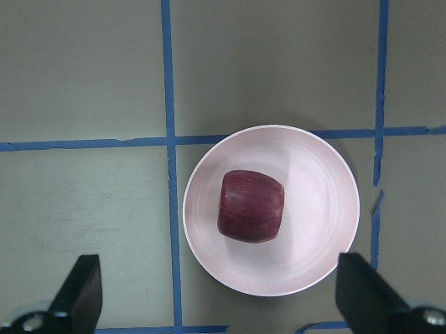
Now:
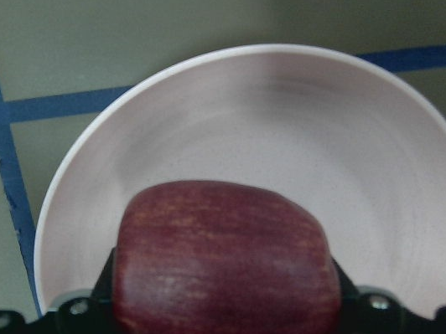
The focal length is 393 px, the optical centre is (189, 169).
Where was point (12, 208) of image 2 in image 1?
[169, 179]
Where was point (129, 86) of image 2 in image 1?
[224, 135]
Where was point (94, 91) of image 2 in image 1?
[210, 135]
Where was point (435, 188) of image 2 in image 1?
[342, 185]
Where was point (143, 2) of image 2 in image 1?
[233, 105]
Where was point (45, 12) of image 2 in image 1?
[197, 105]
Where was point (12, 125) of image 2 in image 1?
[176, 145]
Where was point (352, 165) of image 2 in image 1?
[310, 174]
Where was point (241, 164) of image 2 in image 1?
[265, 169]
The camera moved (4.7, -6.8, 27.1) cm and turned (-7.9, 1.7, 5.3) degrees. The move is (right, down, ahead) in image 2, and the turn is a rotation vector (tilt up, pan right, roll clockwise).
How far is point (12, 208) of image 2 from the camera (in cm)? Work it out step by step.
Same point in image 1: (169, 179)
Lens distortion: small
Without the rotation = (169, 179) rotated by (7.9, -1.7, -5.3) degrees = (156, 127)
Disparity in x = 156 - 12 = 144 px
Pixels from centre = 156 - 189 = -33 px
Depth = (focal length · move right - pixels from centre · move ahead) / disparity = (393 · 4.7 - (-33) · 27.1) / 144 = (1847.1 - (-894.3)) / 144 = 2741.4 / 144 = 19.0 cm
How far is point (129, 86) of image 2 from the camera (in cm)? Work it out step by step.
Same point in image 1: (224, 135)
Lens distortion: small
Without the rotation = (224, 135) rotated by (7.9, -1.7, -5.3) degrees = (207, 77)
Disparity in x = 207 - 129 = 78 px
Pixels from centre = 207 - 189 = 18 px
Depth = (focal length · move right - pixels from centre · move ahead) / disparity = (393 · 4.7 - 18 · 27.1) / 78 = (1847.1 - 487.8) / 78 = 1359.3 / 78 = 17.4 cm
